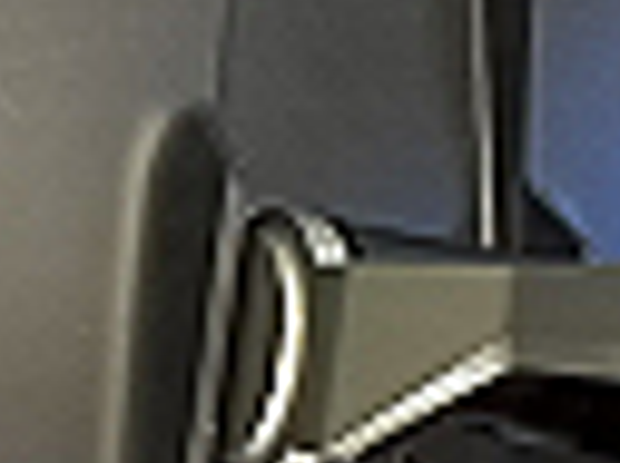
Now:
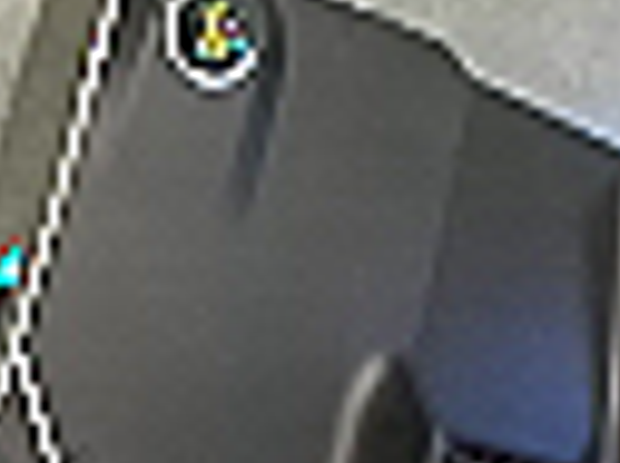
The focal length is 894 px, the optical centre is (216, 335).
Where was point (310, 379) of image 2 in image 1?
[79, 141]
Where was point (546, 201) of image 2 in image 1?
out of view
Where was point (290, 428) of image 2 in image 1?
[62, 201]
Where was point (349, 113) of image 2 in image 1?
out of view
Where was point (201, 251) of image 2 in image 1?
out of view
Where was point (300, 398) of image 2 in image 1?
[70, 165]
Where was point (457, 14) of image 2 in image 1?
out of view
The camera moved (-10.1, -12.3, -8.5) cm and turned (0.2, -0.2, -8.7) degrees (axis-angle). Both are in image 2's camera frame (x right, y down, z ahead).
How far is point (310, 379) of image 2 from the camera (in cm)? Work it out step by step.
Match in image 1: (79, 141)
Lens distortion: small
Corrected for the turn = (79, 141) rotated by (-0.2, 0.2, 8.7) degrees = (113, 126)
Parallax in y = 126 - 379 = -253 px
Pixels from centre = 126 - 335 = -209 px
Depth = (focal length * move down - pixels from centre * move ahead) / parallax = (894 * (-12.3) - (-209) * (-8.5)) / (-253) = (-10996.2 - 1776.5) / (-253) = -12772.7 / (-253) = 50.5 cm
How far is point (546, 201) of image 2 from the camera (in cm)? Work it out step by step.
Match in image 1: out of view, so can't triangulate
Depth by eye ~ 63.1 cm
